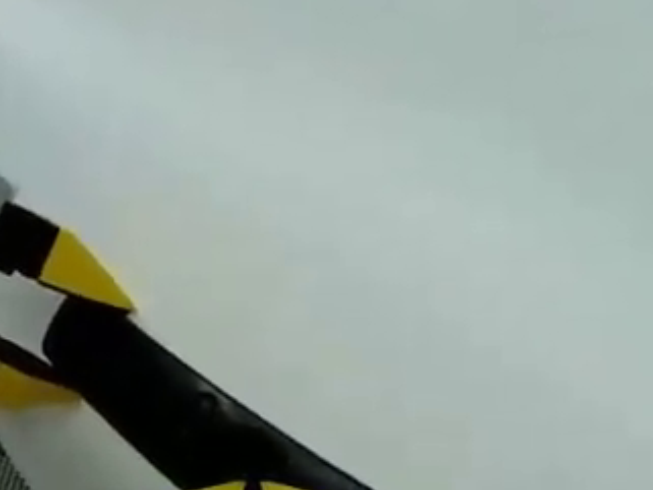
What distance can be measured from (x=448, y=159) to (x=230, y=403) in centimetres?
12.2

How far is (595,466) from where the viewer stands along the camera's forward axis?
0.360 feet

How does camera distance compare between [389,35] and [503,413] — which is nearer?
[503,413]

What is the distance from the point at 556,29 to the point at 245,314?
20.6 cm

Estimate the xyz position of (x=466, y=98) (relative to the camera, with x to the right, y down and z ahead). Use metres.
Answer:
(0.062, -0.063, 0.172)

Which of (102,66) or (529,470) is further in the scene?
(102,66)

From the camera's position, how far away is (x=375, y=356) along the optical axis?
0.140 meters

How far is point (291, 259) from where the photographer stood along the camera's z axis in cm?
16.0

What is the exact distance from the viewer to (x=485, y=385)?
0.424ft

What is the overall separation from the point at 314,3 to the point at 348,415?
21.1cm

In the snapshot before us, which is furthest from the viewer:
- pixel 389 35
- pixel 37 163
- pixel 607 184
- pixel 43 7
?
pixel 43 7

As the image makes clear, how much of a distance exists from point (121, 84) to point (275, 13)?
0.103 meters

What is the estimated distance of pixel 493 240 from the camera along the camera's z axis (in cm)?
14.7

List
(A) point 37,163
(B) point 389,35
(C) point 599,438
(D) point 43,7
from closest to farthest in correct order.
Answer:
(C) point 599,438 → (B) point 389,35 → (A) point 37,163 → (D) point 43,7

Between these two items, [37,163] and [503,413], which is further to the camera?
[37,163]

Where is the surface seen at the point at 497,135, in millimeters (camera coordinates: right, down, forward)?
(71, -45, 163)

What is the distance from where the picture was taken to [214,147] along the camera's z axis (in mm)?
190

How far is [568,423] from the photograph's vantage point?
0.387 ft

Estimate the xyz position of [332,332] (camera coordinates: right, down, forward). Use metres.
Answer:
(0.002, 0.030, 0.147)

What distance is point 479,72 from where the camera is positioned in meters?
0.177

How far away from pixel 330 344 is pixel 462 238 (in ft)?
0.198

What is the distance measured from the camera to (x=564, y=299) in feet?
0.439
